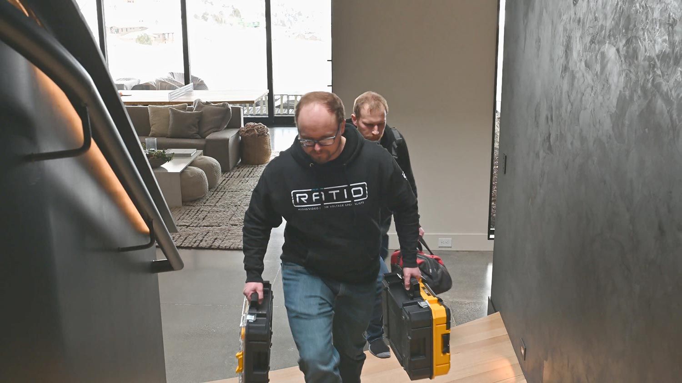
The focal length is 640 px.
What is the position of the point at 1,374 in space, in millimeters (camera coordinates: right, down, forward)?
(-805, 434, 1521)

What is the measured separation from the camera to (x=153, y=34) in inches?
523

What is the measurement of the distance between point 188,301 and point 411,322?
2.92m

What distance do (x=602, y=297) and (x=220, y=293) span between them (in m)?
3.41

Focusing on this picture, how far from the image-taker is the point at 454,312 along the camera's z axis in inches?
183

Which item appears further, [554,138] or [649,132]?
[554,138]

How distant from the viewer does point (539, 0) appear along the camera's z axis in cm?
313

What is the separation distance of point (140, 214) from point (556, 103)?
1782 millimetres

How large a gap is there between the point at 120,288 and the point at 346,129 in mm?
1009

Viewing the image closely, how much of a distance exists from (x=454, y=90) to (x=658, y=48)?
3925mm

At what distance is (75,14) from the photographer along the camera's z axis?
71.4 inches

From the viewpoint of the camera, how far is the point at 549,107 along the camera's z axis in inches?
114

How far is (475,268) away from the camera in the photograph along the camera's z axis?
5590mm

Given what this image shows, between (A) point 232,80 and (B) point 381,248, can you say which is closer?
(B) point 381,248

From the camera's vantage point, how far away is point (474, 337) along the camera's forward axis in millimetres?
3746

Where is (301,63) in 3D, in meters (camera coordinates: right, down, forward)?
(-0.79, -2.55, 12.76)

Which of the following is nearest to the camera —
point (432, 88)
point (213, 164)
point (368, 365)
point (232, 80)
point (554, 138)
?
point (554, 138)

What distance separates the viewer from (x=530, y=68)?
3.31m

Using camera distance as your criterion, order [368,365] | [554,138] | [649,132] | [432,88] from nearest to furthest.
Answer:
[649,132] → [554,138] → [368,365] → [432,88]

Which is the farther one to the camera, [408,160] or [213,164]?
[213,164]

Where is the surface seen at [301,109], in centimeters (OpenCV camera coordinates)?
(-14, -30, 233)

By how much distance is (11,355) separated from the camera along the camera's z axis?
5.10 feet

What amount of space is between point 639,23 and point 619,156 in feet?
1.35
